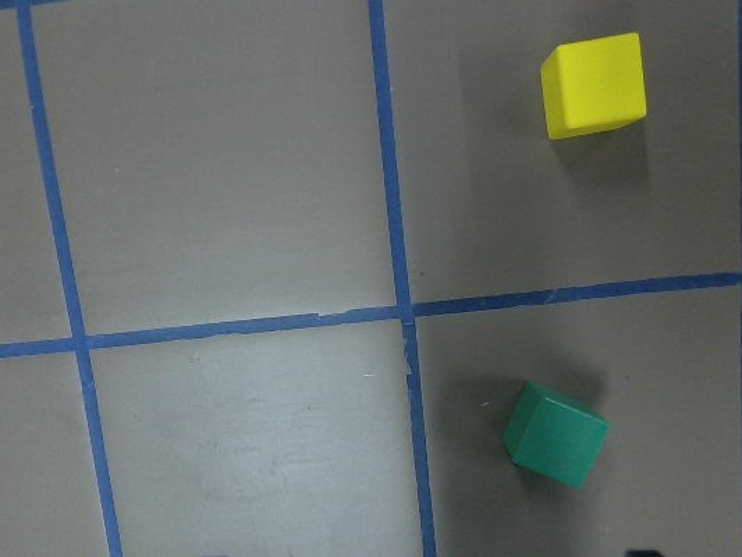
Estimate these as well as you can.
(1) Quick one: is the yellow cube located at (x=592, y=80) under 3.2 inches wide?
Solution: Yes
